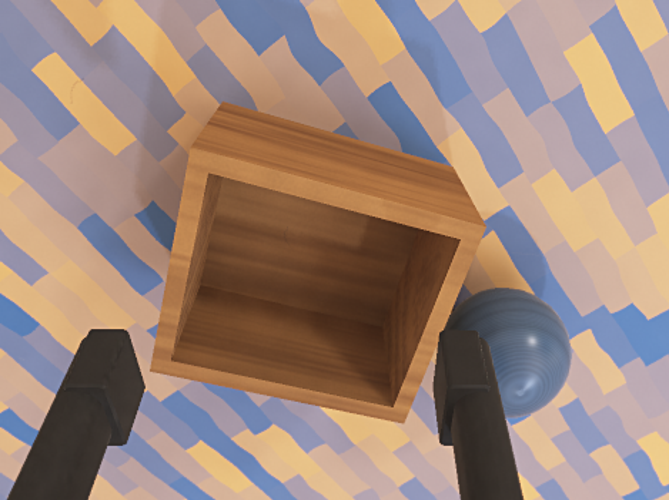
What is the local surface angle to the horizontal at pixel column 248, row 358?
90 deg.
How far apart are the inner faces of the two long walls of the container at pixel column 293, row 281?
55 mm.
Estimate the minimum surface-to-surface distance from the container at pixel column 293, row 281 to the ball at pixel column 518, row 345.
11 mm.
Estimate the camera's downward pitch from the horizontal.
65 deg.
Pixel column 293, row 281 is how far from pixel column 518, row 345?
76 mm.
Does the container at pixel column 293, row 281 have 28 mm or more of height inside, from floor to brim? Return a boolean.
True
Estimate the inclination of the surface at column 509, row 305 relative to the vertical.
12 deg.
